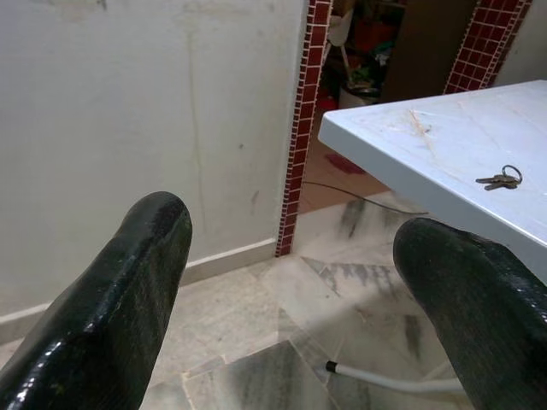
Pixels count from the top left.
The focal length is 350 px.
[request] Quick one: the surface at (432, 131) or the surface at (291, 263), which is farther out from the camera?
[reply] surface at (291, 263)
[request] Depth reading at the surface at (278, 49)? In cm, please. Just the number.
[reply] 89.6
[request] dist the surface at (278, 49) to the surface at (291, 263)? In cm, please. Just the number.
[reply] 72.1
[request] What distance is the surface at (508, 155) from the camera at? In cm, please. Just the number.
[reply] 48.9
[request] Find the real distance, not the image one, between the surface at (470, 110) and the surface at (432, 131). In cm, please. Just the number.
[reply] 17.1
[request] In three-dimensional space, how far apart are the surface at (508, 155) and the surface at (191, 230)? In cm, please. Just the number.
[reply] 52.9
[request] camera to the surface at (191, 230) distance pls
In cm, please. Just the number.
[reply] 10.3
[request] From where this photo was taken, how far away is the surface at (156, 154)? In cm, please. Just the number.
[reply] 87.2
